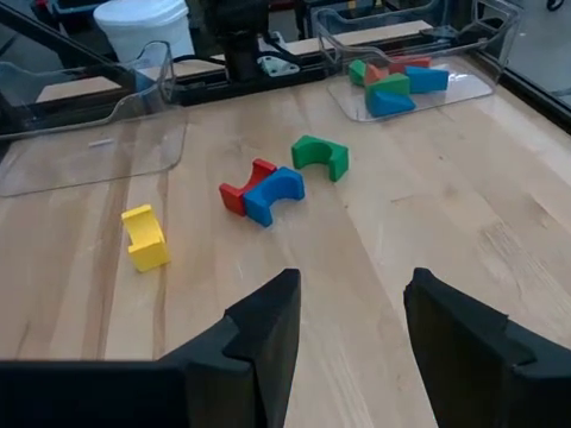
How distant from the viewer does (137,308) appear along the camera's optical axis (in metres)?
0.349

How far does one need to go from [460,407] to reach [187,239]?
35.9 centimetres

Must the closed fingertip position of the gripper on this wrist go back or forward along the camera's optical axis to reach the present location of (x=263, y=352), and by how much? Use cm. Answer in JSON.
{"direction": "back", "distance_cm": 4.6}

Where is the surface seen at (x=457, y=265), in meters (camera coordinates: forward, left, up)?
(0.330, -0.153, -0.046)

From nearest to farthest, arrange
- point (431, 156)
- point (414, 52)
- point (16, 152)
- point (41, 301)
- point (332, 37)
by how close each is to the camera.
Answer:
point (41, 301) → point (431, 156) → point (332, 37) → point (16, 152) → point (414, 52)

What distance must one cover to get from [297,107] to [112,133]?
269 mm

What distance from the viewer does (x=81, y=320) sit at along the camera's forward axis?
0.349 meters

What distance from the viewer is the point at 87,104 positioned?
61.2 centimetres

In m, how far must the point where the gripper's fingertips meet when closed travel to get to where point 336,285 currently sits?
0.232

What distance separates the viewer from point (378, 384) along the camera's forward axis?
0.268 metres

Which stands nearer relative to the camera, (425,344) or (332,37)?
(425,344)

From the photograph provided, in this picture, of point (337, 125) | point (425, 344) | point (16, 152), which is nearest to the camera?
point (425, 344)

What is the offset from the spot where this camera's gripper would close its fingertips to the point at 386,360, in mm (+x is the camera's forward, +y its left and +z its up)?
(172, -54, -90)

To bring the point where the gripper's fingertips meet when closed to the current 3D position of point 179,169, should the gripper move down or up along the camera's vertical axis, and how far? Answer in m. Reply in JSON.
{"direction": "up", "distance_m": 0.075}

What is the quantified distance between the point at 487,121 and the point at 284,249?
326 millimetres

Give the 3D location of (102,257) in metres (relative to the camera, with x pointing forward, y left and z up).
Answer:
(0.403, 0.181, -0.043)

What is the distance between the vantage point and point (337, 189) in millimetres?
427

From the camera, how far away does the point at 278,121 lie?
55.1 cm

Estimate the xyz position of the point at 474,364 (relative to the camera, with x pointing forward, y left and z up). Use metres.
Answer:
(0.066, -0.034, -0.027)

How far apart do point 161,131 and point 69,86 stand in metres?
0.186

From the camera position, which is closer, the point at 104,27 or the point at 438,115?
the point at 438,115

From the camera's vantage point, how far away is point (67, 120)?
0.593 m

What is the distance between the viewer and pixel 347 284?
334 millimetres

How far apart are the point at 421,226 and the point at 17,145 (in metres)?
0.565

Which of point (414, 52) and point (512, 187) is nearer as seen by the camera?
point (512, 187)

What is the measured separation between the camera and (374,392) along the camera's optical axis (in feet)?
0.869

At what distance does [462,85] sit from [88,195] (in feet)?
1.737
